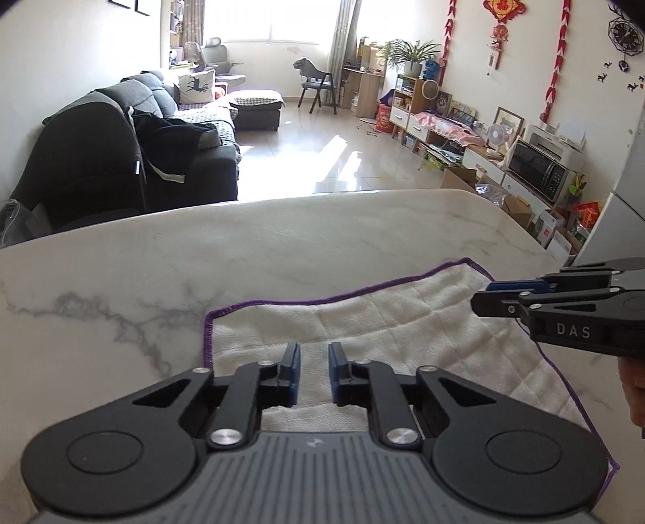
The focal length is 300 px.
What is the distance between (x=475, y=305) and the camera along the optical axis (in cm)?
20.7

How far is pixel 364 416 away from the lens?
183mm

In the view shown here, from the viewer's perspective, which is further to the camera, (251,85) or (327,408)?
(251,85)

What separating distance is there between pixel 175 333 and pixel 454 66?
3452 millimetres

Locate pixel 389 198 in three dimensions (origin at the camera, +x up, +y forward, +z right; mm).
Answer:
(114, 409, 108)

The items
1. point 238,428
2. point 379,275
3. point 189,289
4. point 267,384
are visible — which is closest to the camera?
point 238,428

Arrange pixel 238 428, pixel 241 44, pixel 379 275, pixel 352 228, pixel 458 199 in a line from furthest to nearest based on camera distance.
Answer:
pixel 241 44
pixel 458 199
pixel 352 228
pixel 379 275
pixel 238 428

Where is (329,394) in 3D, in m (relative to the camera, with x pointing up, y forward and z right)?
(-0.079, 0.194, 0.011)

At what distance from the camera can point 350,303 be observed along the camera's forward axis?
10.11 inches

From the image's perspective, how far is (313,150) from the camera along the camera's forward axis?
8.797 ft

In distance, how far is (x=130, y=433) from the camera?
53 mm

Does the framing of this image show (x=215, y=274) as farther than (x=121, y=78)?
No

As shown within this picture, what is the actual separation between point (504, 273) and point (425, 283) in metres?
0.124

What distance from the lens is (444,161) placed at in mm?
2427

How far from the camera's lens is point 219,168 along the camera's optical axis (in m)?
0.986

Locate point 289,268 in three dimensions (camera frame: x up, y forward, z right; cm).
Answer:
(0.9, 28.4, -2.3)

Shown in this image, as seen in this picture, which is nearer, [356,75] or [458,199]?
[458,199]

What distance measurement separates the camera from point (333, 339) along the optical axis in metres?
0.229

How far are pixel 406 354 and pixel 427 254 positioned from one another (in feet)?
0.469

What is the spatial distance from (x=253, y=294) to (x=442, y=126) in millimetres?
2902

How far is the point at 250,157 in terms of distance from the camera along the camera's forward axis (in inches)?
95.89

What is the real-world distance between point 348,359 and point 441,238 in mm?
219

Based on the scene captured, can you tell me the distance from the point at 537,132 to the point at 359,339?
218.4 cm
